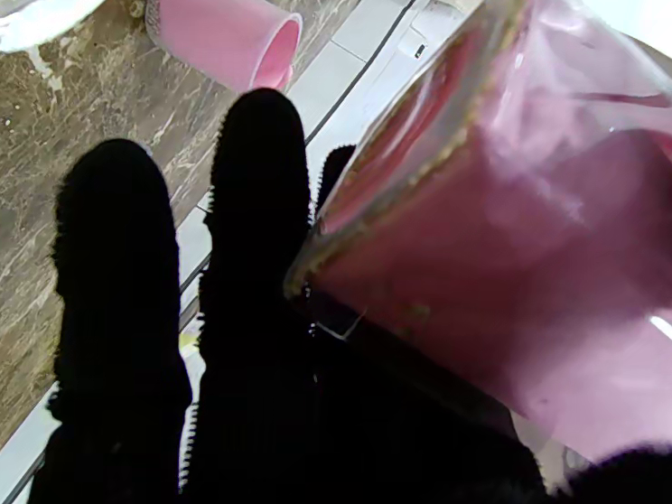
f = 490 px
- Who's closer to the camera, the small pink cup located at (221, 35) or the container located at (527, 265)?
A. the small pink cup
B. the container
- B
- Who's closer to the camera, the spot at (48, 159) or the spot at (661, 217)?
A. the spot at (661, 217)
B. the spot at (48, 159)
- A
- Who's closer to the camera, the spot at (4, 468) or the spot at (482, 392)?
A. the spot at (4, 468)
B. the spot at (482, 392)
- B
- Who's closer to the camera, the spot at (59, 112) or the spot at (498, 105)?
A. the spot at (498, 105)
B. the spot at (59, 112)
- A
